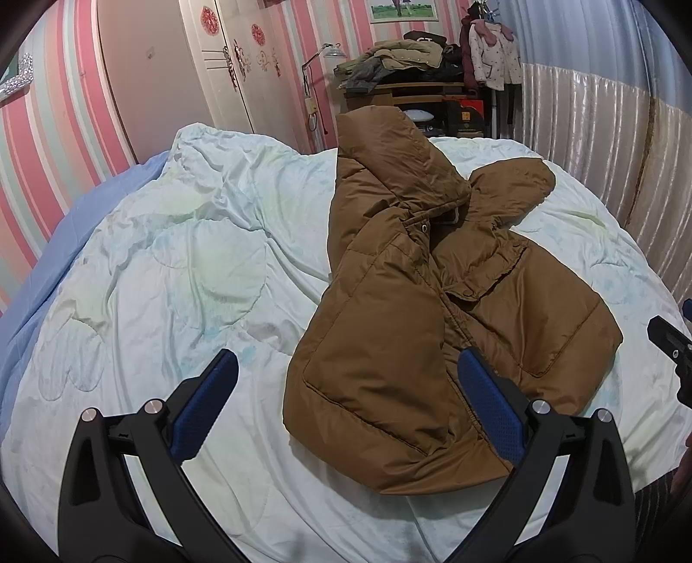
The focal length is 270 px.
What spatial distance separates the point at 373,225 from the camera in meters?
0.320

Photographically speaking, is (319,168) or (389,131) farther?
(319,168)

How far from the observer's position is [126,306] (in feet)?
1.264

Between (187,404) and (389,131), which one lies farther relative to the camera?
(389,131)

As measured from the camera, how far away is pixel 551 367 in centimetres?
22.5

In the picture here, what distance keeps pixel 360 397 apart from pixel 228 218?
0.563 m

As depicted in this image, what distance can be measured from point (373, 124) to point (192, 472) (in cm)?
62.6

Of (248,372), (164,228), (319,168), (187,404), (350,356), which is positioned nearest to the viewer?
(187,404)

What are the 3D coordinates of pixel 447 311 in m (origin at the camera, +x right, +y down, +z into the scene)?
(0.139, 0.036, 0.338)

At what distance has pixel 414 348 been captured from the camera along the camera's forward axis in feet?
0.828

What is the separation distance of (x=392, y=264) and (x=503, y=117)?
2755 mm

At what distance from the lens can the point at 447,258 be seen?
0.415 metres

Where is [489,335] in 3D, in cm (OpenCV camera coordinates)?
(19.2, 6.7, 31.0)

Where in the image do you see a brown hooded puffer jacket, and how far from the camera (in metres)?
(432, 303), 0.287 metres

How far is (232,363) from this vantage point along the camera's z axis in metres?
0.102

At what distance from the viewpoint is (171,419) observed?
0.062m

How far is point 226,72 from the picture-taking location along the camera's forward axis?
3.603ft

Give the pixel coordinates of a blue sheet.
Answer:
(65, 242)

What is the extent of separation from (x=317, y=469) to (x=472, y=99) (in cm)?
248.2
